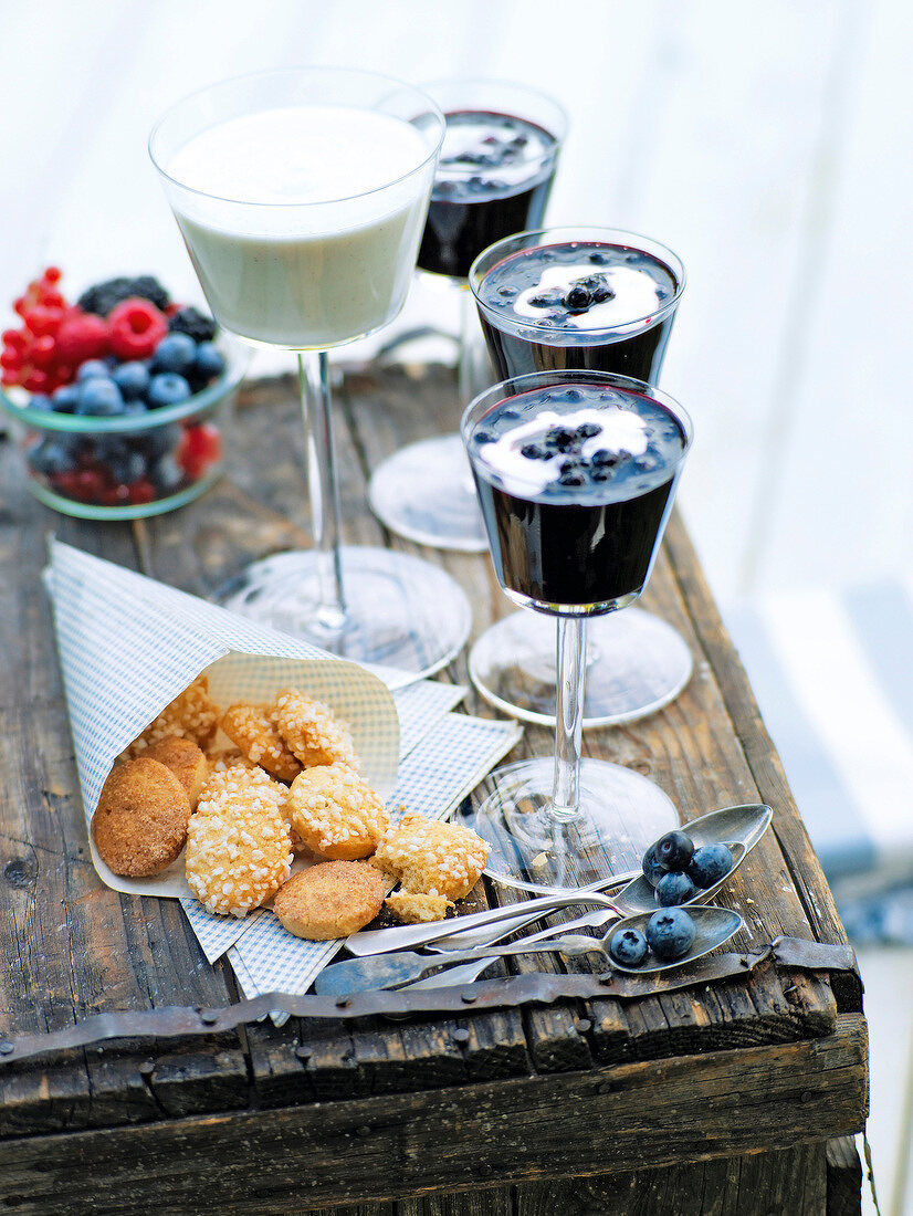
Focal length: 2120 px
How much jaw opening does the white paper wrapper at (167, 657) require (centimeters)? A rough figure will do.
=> about 10 cm
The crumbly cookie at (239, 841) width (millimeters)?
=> about 31 mm
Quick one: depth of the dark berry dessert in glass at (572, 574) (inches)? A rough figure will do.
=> about 24 in
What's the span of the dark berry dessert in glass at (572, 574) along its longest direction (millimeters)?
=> about 148 mm
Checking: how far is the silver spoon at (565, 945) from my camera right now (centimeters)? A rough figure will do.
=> about 62 cm
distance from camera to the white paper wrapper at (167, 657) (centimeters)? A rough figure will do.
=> about 67 cm
